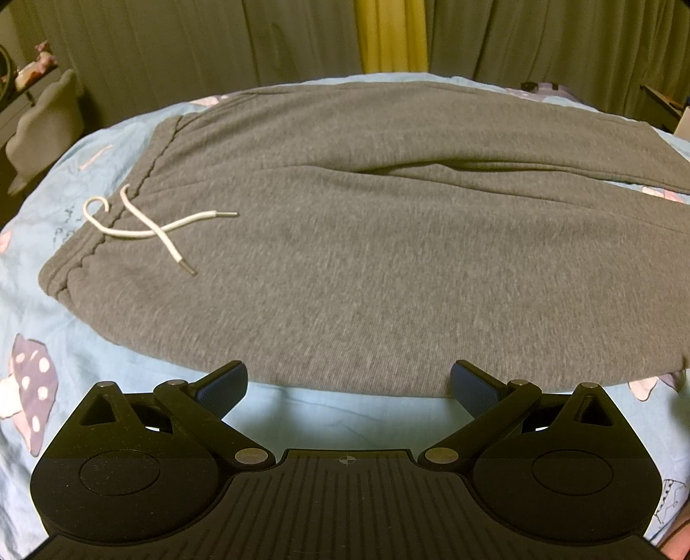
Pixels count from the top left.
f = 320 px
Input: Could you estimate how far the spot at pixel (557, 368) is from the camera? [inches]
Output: 7.1
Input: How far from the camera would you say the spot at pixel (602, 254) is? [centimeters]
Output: 24.0
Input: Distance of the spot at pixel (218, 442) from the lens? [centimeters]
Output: 6.4
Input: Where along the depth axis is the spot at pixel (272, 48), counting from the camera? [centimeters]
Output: 93.7
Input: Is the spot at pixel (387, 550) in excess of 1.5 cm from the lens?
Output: yes
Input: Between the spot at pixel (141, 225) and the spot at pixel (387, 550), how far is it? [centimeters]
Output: 32.6
